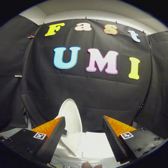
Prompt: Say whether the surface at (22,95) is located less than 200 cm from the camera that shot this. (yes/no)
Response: yes

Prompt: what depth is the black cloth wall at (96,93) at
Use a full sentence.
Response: The camera sees the black cloth wall at (96,93) at a depth of 83.7 cm.

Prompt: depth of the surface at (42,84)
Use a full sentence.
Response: From where the picture was taken, the surface at (42,84) is about 84.9 cm away.

